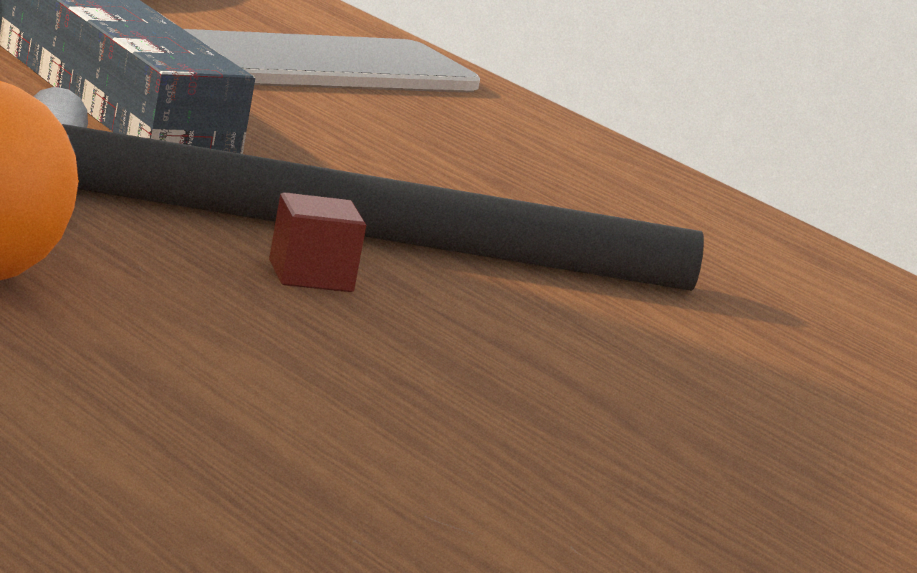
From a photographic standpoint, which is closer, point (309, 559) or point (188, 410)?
point (309, 559)

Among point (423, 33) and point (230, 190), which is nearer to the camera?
point (230, 190)

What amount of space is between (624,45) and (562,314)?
4.314m

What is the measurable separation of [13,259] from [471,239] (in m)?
0.227

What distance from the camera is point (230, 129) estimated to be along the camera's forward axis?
126.7 centimetres

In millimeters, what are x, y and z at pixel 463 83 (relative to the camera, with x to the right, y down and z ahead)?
(2, -102, 1472)

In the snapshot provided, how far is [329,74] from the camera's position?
4.690 ft

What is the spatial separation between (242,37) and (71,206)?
1.395 feet

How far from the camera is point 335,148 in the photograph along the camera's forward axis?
4.357ft

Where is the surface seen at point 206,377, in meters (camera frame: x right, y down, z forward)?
(-0.086, 0.031, 1.010)

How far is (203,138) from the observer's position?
4.142 ft

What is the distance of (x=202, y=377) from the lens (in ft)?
3.312

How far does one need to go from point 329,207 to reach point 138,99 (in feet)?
0.534

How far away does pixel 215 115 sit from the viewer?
4.139 ft

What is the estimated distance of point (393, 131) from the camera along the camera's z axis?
1.377 m

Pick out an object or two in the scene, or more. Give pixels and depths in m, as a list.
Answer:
- cube (317,242): 1.120 m

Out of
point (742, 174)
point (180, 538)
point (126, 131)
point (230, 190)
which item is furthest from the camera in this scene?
point (742, 174)

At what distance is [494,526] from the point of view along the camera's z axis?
929 mm
